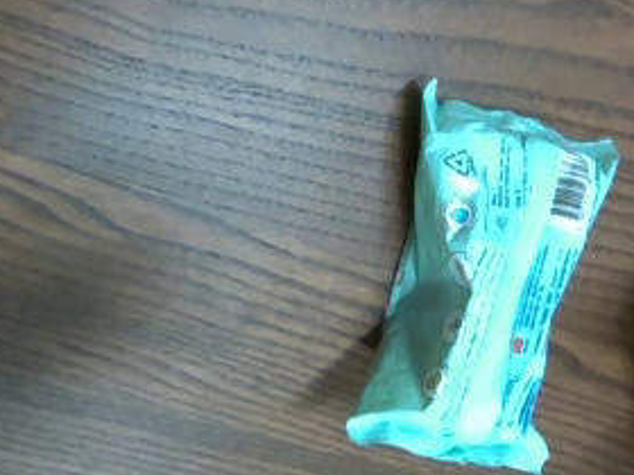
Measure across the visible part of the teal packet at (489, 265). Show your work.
True size ≈ 12.2 cm
Endpoints: (444, 461), (523, 119)
Apparent size = sqrt((523 - 444)^2 + (461 - 119)^2) = 351 px
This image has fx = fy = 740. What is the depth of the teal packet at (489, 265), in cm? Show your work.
Distance = focal length * true size / apparent size = 740 * 12.2 / 351 = 25.7 cm
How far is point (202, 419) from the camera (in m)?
0.265
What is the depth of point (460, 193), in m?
0.239
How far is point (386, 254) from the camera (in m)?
0.267
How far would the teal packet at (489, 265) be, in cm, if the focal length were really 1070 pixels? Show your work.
Distance = focal length * true size / apparent size = 1070 * 12.2 / 351 = 37.2 cm
